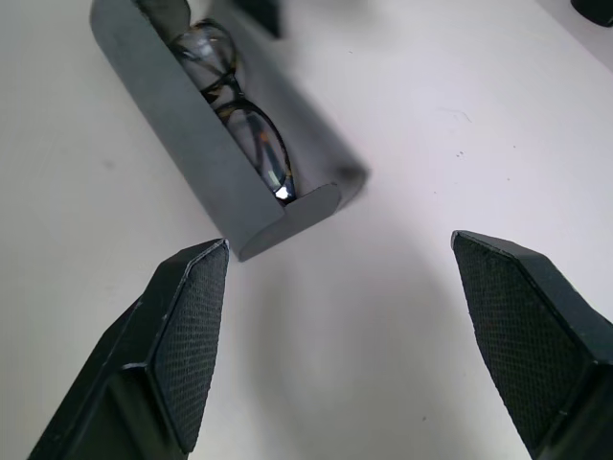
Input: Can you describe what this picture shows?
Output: A robot gripper's two dark jaws are held over a white surface, with an open grey case holding a pair of glasses near the top left.
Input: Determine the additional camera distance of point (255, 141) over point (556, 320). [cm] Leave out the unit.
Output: 11.7
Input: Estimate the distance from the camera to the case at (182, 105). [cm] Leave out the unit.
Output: 17.5
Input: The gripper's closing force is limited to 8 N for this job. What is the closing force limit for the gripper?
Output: 8 N
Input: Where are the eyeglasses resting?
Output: Inside the open case
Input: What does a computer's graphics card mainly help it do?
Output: Render images for display
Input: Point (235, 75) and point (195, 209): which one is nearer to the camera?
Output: point (195, 209)
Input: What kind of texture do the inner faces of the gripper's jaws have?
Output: A fine, grid-like texture
